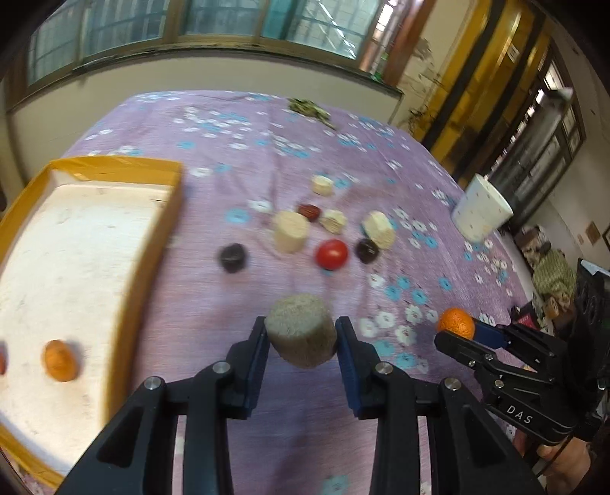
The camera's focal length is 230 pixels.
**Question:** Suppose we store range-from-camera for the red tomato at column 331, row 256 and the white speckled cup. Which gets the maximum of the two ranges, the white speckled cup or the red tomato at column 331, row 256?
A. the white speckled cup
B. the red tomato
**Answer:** A

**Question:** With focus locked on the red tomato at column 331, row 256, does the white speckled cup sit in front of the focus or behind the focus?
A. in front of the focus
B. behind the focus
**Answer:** B

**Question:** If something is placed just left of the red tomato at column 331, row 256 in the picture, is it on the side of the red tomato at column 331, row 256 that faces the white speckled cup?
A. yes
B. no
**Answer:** B

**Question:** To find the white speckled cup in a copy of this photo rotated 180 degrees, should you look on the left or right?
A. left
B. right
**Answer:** A

